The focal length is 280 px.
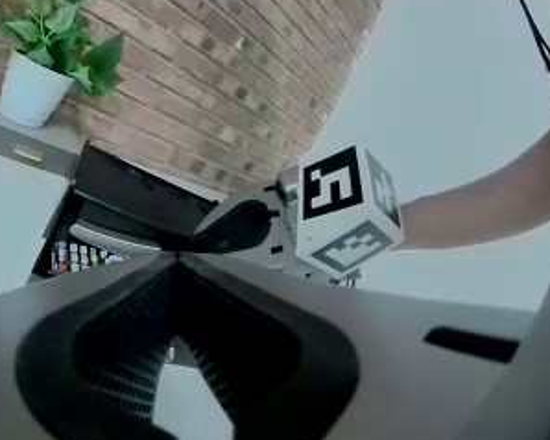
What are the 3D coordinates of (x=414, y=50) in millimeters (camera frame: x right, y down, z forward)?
(542, -547, 900)

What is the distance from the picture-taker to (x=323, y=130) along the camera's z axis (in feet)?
3.488

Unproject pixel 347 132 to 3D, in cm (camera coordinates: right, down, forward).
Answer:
(27.5, -30.1, 102.1)

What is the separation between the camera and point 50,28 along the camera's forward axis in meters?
0.226

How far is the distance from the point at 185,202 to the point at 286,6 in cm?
62.5

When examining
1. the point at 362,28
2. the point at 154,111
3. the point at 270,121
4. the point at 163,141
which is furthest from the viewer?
the point at 362,28

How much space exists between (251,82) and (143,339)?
0.741 m

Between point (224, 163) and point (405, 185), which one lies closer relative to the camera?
point (224, 163)

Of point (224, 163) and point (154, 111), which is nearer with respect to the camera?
point (154, 111)

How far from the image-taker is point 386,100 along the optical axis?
0.955 meters

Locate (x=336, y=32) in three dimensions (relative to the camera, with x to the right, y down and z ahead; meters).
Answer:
(0.251, -0.602, 0.836)

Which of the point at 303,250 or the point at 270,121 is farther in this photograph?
the point at 270,121

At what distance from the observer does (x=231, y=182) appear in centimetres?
88.5

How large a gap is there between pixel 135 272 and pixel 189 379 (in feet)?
0.667

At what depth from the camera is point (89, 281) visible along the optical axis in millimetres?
81

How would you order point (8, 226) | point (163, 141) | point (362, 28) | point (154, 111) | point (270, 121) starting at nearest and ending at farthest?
point (8, 226), point (154, 111), point (163, 141), point (270, 121), point (362, 28)

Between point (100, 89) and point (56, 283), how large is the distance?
0.341 meters

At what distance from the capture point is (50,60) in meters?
0.234

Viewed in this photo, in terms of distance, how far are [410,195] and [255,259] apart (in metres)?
0.792

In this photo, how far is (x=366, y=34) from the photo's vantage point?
95.7 cm

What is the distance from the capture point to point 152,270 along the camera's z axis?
99mm

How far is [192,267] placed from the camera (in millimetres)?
106

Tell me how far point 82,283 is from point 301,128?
97.4 cm
